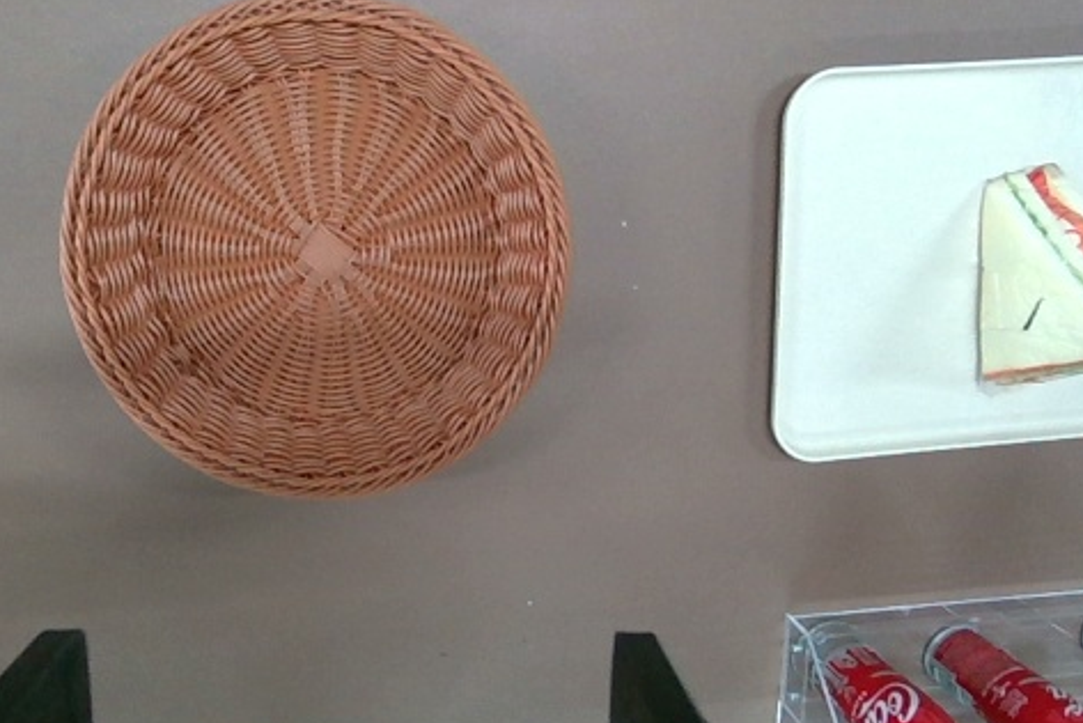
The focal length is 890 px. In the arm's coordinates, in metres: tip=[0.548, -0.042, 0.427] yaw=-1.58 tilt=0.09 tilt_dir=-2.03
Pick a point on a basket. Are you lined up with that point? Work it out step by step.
Basket: pixel (317, 242)
Going straight down, the gripper lands at: (348, 313)
Gap right in the picture ~ -0.018 m
Gap up in the picture ~ 0.045 m
Picture right, in the arm's axes = (cos(yaw), sin(yaw)) = (cos(-1.58), sin(-1.58)) = (-0.009, -1.000)
Picture up, in the arm's axes = (-sin(yaw), cos(yaw)) = (1.000, -0.009)
Move = gap right * picture right + gap up * picture up = -0.018 * (-0.009, -1.000) + 0.045 * (1.000, -0.009) = (0.045, 0.018) m
New position = tip + move = (0.548, -0.042) + (0.045, 0.018) = (0.593, -0.024) m
Distance to move = sqrt(0.045**2 + 0.018**2) = 0.048 m
Lined up (within 0.02 m)? 0.048 >= 0.02, so no
